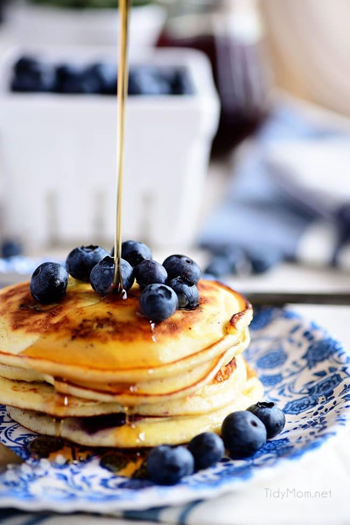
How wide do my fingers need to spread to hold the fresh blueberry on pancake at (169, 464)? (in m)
0.016 m
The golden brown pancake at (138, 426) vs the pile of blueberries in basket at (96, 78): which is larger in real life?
the pile of blueberries in basket
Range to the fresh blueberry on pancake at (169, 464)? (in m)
0.333 m
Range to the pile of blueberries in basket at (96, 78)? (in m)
0.631 m
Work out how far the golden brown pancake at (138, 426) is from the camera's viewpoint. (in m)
0.361 m
